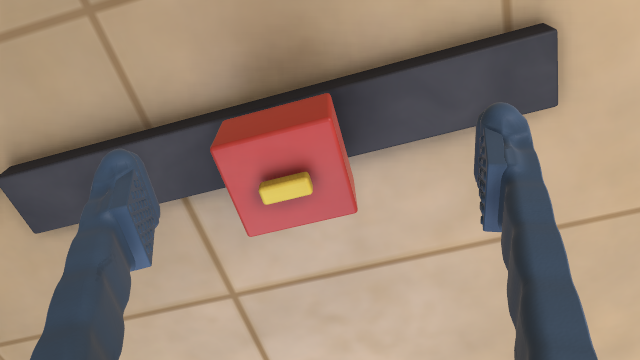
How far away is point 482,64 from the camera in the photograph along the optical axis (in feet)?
0.803

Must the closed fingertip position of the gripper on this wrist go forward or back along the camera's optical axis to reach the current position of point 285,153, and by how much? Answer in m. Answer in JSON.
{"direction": "forward", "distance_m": 0.036}

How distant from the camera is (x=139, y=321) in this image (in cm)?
36.8

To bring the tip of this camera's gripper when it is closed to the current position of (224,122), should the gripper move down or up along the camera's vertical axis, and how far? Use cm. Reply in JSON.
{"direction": "up", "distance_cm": 2.3}

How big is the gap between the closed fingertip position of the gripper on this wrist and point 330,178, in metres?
0.044

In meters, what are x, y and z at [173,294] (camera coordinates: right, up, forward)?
(-0.115, -0.090, 0.353)

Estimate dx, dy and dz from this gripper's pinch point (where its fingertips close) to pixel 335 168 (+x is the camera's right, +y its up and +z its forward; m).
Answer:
(0.011, -0.001, 0.040)

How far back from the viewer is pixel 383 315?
36.6 cm

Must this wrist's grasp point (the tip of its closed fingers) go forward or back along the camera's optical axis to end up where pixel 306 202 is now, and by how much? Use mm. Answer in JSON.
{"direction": "forward", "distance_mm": 50}

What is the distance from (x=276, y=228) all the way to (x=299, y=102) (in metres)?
0.066

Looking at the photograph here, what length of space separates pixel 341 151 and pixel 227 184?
58mm

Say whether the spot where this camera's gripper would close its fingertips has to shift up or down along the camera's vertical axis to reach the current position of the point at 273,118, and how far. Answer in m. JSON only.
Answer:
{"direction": "up", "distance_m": 0.023}

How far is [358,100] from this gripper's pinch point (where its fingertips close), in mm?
91

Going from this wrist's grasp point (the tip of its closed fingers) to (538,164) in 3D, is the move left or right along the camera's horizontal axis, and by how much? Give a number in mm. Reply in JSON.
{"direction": "right", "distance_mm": 68}

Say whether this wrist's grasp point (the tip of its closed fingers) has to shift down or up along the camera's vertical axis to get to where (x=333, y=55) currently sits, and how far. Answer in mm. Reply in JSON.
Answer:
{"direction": "up", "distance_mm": 65}

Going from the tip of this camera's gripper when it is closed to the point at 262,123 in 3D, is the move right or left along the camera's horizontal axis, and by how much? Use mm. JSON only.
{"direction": "left", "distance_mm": 24}

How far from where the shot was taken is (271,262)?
1.107ft

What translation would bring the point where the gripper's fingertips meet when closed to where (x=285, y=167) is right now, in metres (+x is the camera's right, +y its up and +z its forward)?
(-0.013, -0.001, 0.040)

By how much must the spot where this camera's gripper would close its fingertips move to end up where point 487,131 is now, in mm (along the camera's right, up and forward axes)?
(60, 9, -25)

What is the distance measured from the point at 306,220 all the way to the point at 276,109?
5.9 centimetres
